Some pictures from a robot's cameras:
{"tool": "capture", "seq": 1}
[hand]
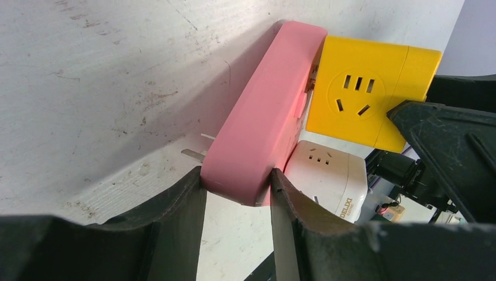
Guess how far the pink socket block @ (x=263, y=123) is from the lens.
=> Roughly 5.2 inches
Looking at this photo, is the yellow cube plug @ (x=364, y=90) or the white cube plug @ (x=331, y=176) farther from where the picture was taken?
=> The white cube plug
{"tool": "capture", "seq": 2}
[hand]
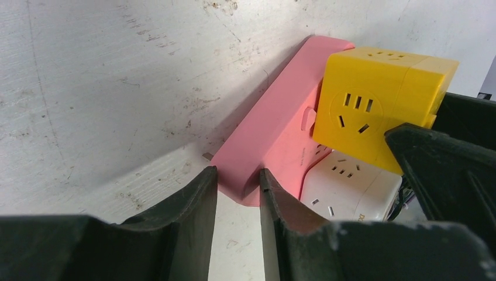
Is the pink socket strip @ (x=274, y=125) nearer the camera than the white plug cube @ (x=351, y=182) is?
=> Yes
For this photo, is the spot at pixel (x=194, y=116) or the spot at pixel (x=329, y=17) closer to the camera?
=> The spot at pixel (x=194, y=116)
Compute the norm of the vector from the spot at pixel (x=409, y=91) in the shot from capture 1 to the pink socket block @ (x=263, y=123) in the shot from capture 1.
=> Roughly 3.1 inches
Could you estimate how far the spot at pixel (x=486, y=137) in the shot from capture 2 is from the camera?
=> Roughly 6.4 inches
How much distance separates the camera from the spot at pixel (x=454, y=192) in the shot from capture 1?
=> Roughly 5.3 inches
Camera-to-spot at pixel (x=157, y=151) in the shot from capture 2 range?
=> Roughly 6.2 inches
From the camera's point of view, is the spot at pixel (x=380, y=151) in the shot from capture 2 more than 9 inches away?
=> No
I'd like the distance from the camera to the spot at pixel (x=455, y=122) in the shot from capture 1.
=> Roughly 5.0 inches
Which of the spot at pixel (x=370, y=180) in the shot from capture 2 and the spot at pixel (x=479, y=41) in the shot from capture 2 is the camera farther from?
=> The spot at pixel (x=479, y=41) in the shot from capture 2
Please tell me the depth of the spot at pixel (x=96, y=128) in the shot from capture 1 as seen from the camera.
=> Roughly 5.1 inches
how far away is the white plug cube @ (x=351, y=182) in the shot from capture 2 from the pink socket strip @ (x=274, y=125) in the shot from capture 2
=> Roughly 3.1 inches
